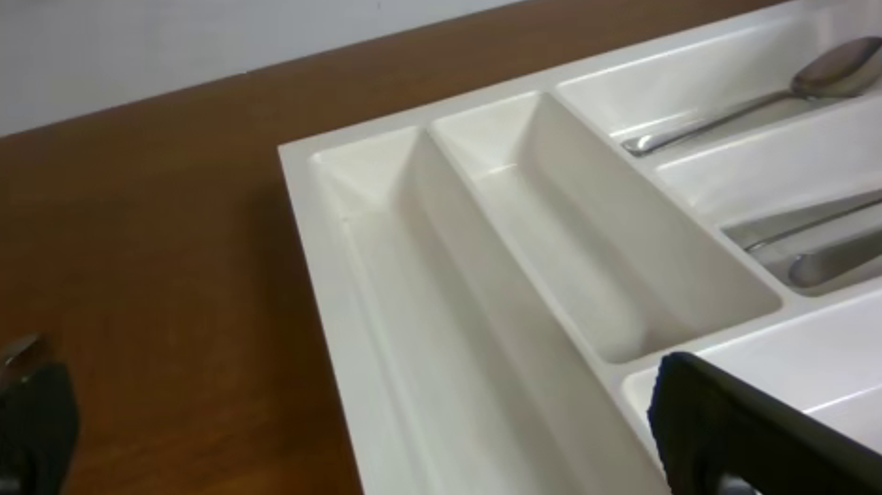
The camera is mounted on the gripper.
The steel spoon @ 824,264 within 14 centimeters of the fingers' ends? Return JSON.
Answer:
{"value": false}
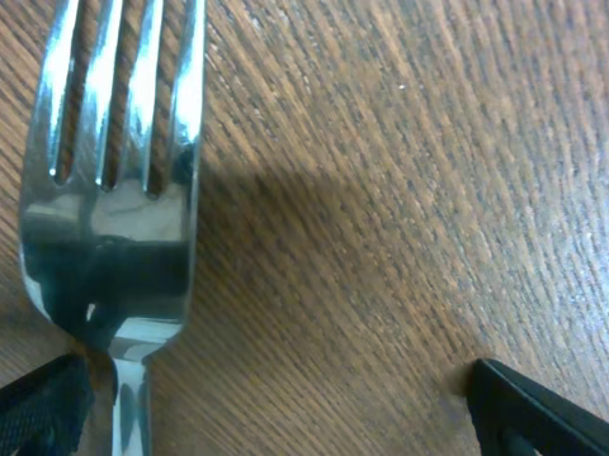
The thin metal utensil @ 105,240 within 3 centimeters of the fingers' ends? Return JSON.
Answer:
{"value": false}
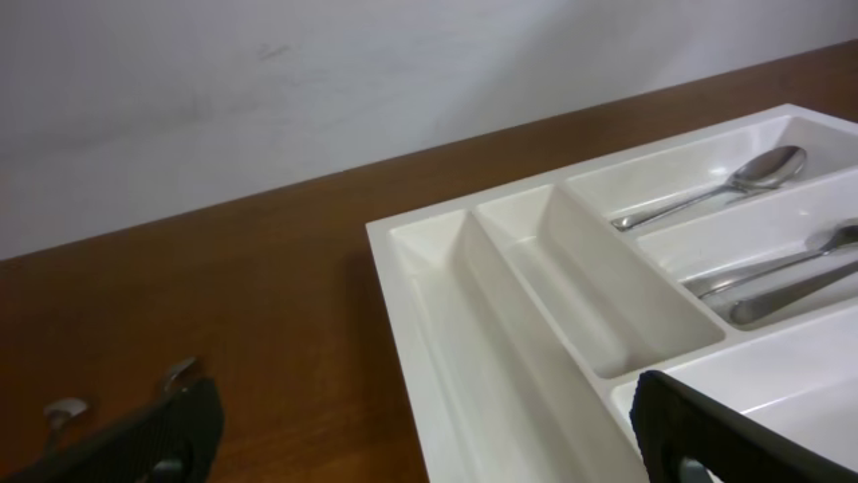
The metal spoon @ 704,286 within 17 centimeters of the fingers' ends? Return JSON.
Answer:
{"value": false}
